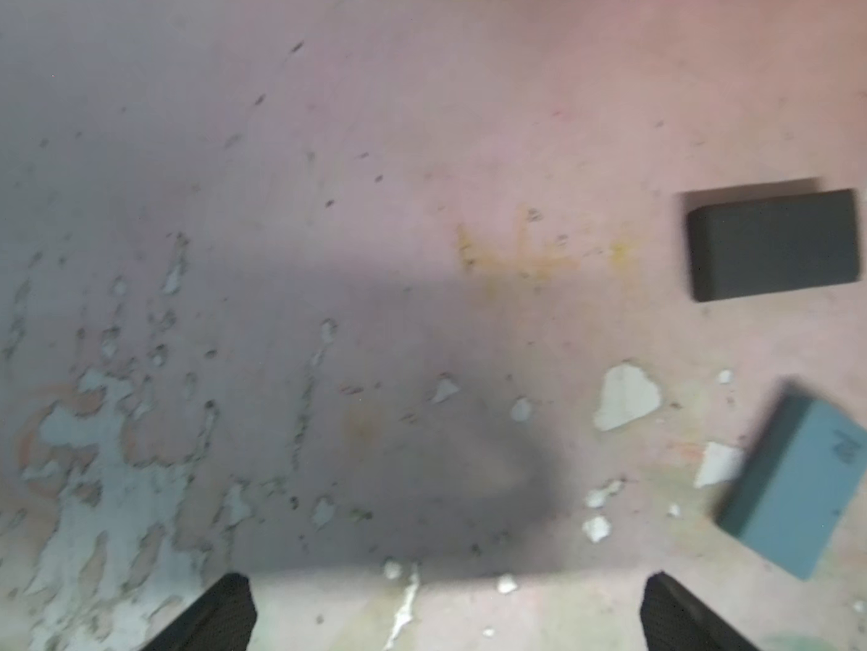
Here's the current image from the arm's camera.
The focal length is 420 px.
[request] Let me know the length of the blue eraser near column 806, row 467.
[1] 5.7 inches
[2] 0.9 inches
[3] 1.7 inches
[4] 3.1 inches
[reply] [3] 1.7 inches
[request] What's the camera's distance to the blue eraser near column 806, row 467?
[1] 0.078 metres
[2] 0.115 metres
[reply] [2] 0.115 metres
